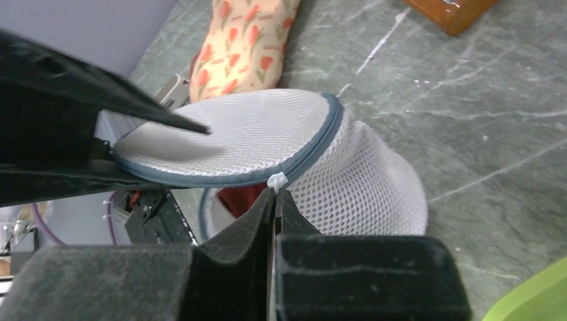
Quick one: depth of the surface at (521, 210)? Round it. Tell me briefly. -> 10 inches.
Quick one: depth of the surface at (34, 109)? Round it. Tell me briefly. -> 6 inches.
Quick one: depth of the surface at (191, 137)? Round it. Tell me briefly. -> 8 inches.
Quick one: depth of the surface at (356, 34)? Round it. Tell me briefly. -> 15 inches.
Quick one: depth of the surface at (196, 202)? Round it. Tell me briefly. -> 18 inches.
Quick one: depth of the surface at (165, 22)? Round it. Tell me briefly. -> 26 inches.
